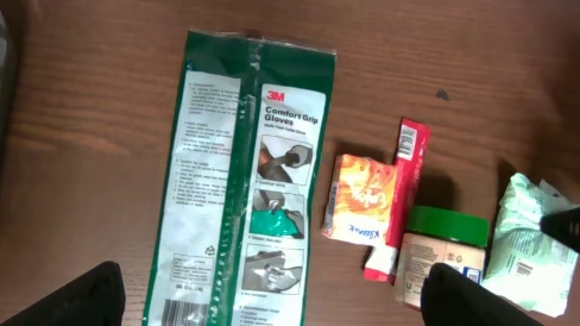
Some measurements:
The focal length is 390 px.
Can you tell me which is farther away, the point at (50, 139) or the point at (94, 289)? -> The point at (50, 139) is the more distant one.
depth check: the point at (48, 170) beyond the point at (448, 105)? Write 1 for yes and 0 for no. -> 0
Checking: how far is the point at (292, 156) from the point at (48, 170)? (in m) A rough figure will do. -> They're about 0.21 m apart.
From the camera, how far is the point at (428, 180)? (in m) A rough figure will do. -> 0.39 m from the camera.
What distance separates the point at (189, 165) from the camera? (in m) A rough figure will do. -> It's about 0.33 m away.
Along the viewing direction, how far away is the point at (292, 156)? (in m) A rough figure will do. -> Roughly 0.34 m.
